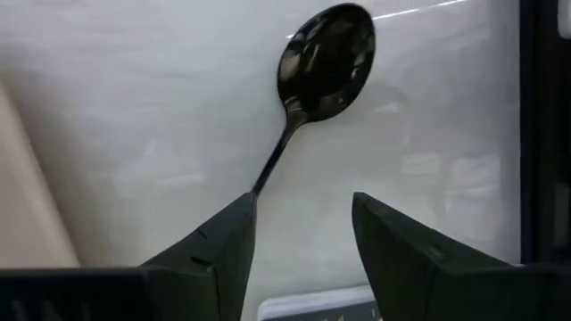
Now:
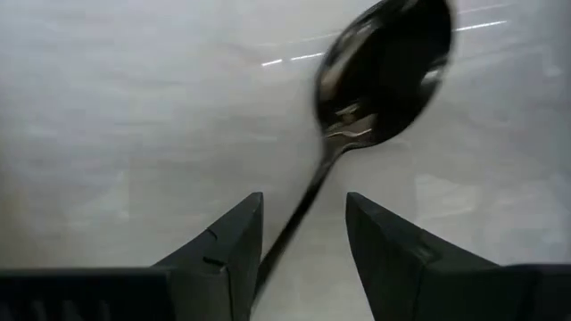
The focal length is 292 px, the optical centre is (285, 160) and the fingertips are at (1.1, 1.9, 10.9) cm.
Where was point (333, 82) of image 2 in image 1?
[290, 67]
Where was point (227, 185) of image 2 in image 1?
[217, 145]
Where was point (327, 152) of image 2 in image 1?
[289, 123]
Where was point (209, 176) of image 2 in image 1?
[204, 138]
